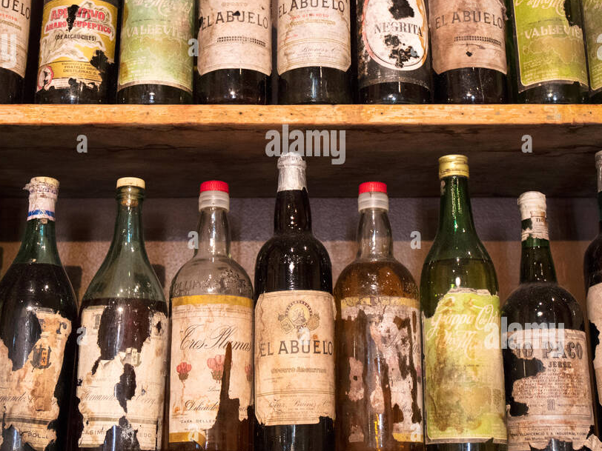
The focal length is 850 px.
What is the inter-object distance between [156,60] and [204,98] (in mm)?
80

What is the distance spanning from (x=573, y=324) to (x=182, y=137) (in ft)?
1.81

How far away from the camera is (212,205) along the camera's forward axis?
43.6 inches

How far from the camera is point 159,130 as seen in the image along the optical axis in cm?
105

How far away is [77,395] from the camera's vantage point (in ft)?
3.32

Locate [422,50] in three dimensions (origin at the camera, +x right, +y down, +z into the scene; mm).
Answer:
(161, -231, 1103)

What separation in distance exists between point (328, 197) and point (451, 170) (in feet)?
0.89

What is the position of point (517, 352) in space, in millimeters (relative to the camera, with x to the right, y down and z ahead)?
(269, 157, 1059)

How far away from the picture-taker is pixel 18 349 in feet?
3.35

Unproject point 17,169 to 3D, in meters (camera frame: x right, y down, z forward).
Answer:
(-0.40, -0.08, 1.21)

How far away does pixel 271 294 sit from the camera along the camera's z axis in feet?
3.34

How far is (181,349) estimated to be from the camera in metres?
1.01

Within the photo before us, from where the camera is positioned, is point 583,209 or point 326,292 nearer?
point 326,292

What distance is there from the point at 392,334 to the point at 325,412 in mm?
123

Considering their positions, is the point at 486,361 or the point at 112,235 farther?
the point at 112,235

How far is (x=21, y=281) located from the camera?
1.09 metres

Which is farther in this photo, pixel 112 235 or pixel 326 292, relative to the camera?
pixel 112 235

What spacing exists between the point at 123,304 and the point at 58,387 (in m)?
0.12

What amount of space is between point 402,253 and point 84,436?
564 millimetres

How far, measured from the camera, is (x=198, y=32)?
3.72ft

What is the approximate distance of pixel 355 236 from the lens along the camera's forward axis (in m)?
1.33
